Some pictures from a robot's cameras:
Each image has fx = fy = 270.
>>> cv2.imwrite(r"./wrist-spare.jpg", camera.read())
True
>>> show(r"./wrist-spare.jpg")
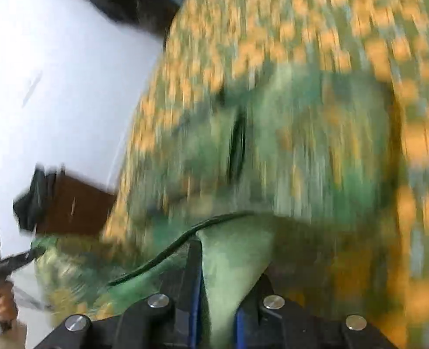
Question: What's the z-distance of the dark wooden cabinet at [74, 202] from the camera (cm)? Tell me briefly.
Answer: That's 137 centimetres.

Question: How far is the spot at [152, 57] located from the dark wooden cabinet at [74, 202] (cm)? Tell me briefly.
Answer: I get 172 centimetres.

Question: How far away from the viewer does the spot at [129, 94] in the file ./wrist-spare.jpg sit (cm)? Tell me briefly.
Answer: Estimated at 226 centimetres.

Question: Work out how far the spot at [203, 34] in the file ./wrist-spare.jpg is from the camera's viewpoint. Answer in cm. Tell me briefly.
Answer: Looks like 84 centimetres.

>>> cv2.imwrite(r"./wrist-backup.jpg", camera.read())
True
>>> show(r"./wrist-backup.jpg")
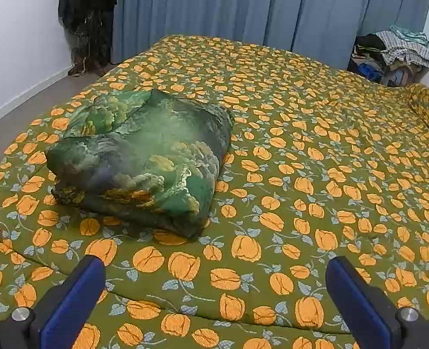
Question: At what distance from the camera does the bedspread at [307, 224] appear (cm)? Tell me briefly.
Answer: The depth is 45 centimetres.

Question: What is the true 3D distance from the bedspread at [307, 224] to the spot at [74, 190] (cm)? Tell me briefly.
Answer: roughly 39 centimetres

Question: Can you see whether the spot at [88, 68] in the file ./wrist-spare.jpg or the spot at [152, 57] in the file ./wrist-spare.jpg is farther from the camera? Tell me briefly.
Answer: That's the spot at [152, 57] in the file ./wrist-spare.jpg.

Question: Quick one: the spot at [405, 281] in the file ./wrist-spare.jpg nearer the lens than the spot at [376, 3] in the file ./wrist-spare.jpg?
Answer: yes

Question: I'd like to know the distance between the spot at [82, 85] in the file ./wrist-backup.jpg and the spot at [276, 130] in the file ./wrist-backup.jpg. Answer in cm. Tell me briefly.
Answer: Roughly 195 centimetres in a straight line.

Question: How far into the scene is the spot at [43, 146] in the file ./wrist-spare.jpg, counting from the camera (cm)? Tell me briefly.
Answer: Roughly 170 centimetres from the viewpoint.

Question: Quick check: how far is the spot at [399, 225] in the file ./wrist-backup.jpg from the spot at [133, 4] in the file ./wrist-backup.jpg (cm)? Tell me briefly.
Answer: My estimate is 261 centimetres.

